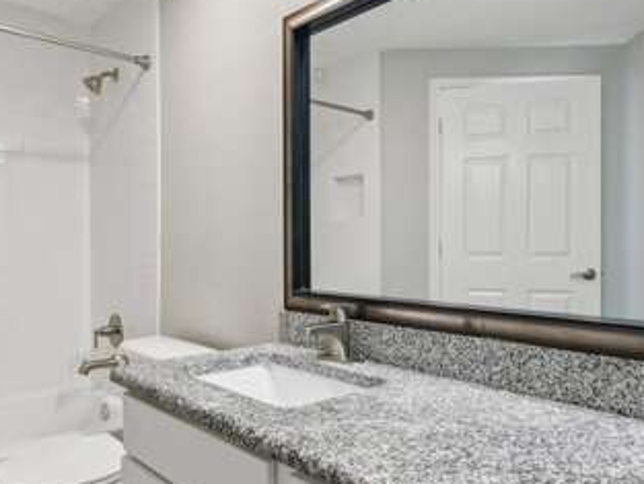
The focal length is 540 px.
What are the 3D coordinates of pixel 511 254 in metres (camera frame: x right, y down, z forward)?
(0.40, 0.03, 1.20)

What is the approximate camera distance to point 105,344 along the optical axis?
268 cm

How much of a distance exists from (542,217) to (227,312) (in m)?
1.15

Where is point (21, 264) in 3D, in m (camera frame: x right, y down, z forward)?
(-1.56, 0.11, 2.66)

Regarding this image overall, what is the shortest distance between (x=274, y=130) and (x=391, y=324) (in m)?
0.74

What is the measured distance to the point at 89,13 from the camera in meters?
2.69

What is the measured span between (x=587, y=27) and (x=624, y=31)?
71 mm

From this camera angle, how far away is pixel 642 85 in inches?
40.8

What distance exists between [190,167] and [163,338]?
694 millimetres

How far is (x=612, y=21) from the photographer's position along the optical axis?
3.55 ft

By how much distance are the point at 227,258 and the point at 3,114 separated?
1.59m

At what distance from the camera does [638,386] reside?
3.18ft

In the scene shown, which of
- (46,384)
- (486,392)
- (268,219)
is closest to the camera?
(486,392)

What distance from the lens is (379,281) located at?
147 centimetres

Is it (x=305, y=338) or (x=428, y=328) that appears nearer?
(x=428, y=328)

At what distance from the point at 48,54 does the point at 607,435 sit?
293cm

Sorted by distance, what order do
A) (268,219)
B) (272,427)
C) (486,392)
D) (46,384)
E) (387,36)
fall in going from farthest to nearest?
(46,384) > (268,219) > (387,36) > (486,392) > (272,427)

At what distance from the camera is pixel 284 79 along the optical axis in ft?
5.45

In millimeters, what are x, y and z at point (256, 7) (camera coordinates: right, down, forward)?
(-228, -786, 1773)

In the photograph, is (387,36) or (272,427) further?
(387,36)

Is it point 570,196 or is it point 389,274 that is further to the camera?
point 389,274

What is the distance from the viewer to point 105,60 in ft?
8.82

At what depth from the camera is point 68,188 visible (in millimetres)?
2822
